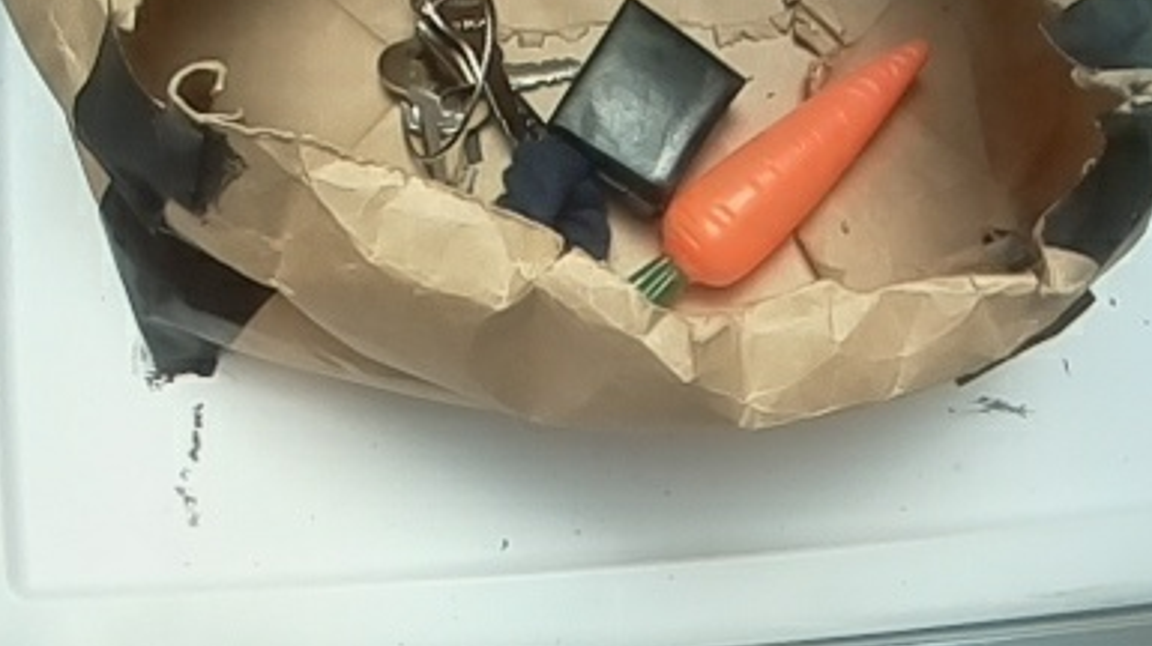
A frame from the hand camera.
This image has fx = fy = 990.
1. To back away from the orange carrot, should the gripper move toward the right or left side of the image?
left
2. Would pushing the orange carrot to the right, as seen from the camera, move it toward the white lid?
no
